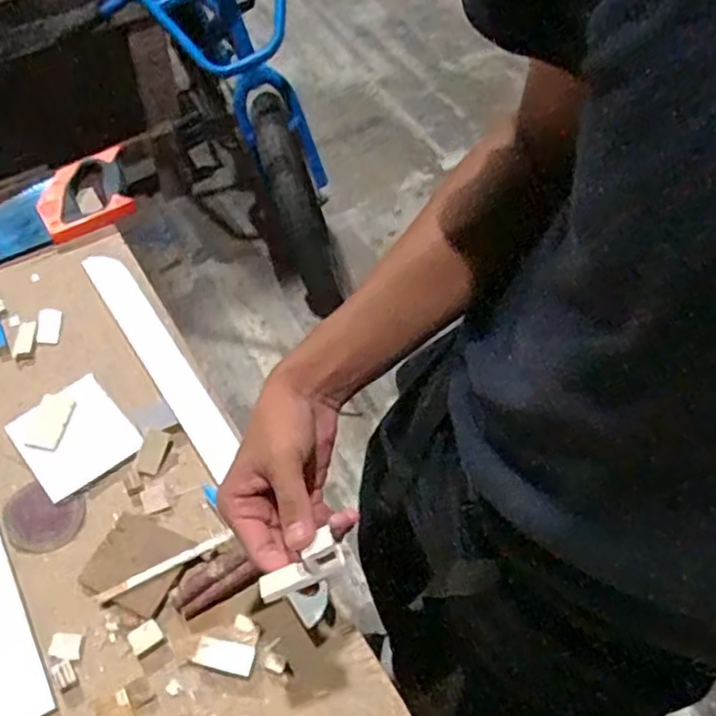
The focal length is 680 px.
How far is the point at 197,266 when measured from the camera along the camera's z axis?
1834 mm

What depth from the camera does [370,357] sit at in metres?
0.481

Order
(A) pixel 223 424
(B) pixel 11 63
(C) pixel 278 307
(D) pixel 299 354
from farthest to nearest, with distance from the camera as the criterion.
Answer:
(C) pixel 278 307
(B) pixel 11 63
(A) pixel 223 424
(D) pixel 299 354

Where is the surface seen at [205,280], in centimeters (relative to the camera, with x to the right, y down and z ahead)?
(-41.6, -20.5, 182.4)

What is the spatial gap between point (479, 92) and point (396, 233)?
19.07 inches

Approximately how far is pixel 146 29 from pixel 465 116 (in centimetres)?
90.7

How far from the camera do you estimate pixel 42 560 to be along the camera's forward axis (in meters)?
0.639

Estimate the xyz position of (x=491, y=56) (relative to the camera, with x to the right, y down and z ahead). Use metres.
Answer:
(0.382, -0.885, 2.188)

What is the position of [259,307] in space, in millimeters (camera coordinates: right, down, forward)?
(-269, -131, 1833)

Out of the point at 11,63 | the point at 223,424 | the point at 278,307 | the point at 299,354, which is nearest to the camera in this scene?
the point at 299,354

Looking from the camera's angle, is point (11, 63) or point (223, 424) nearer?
point (223, 424)

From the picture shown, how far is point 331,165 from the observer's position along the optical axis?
6.843 feet

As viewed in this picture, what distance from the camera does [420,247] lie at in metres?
0.476

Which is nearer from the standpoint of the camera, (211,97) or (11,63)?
(11,63)

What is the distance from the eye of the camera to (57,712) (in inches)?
22.27

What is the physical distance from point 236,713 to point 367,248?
1482 mm

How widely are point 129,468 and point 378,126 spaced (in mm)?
1617

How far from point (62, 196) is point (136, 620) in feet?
1.817

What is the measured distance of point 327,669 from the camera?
61.5 cm

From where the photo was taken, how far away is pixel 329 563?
1.293 feet

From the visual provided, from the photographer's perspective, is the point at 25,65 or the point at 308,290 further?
the point at 308,290

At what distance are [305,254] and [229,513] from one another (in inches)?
60.90

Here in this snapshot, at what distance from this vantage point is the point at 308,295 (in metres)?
1.848
